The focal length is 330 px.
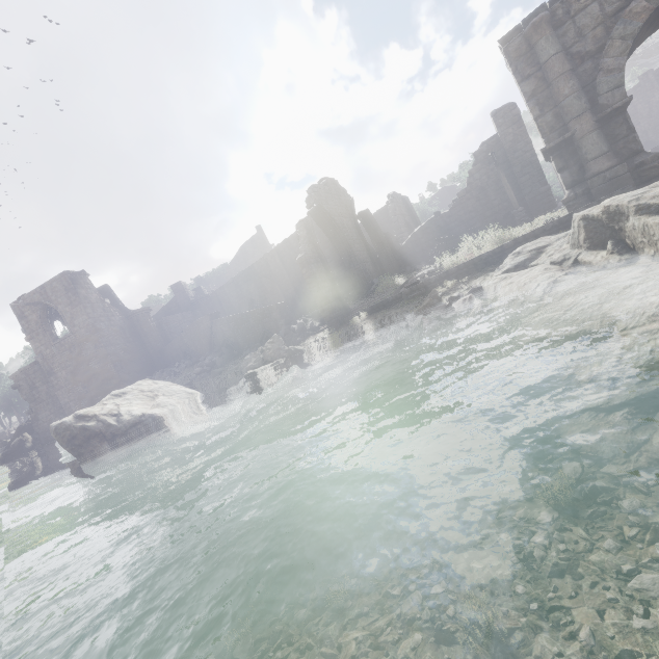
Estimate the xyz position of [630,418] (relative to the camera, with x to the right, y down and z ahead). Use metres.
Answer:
(3.29, 0.97, 3.63)

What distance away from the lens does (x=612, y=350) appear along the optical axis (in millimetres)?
4233

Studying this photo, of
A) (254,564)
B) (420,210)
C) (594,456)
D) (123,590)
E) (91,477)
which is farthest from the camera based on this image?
(420,210)

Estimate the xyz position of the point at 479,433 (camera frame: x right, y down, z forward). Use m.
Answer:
(2.32, 1.61, 5.14)

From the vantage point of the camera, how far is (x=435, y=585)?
125 inches

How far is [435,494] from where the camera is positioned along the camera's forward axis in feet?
14.5

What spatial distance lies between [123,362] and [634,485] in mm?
30359

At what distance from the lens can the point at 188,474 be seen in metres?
10.1

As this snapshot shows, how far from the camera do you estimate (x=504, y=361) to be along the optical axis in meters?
6.40

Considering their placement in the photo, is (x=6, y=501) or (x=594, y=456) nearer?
(x=594, y=456)

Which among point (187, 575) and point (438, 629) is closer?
point (438, 629)

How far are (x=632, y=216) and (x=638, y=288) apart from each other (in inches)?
84.8

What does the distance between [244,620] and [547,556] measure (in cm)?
334

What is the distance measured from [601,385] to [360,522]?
358 cm

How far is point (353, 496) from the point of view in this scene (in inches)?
210

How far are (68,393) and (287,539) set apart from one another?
2937 centimetres

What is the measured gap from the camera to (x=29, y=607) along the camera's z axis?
6744mm

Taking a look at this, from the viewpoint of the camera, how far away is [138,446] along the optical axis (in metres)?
11.5

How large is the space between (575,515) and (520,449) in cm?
121

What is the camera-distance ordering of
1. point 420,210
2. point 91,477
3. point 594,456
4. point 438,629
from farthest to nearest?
point 420,210 > point 91,477 > point 594,456 > point 438,629

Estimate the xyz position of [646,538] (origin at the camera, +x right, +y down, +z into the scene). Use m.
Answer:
(2.60, 1.72, 2.72)

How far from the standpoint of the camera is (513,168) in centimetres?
1998

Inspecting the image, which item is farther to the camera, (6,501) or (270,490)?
(6,501)
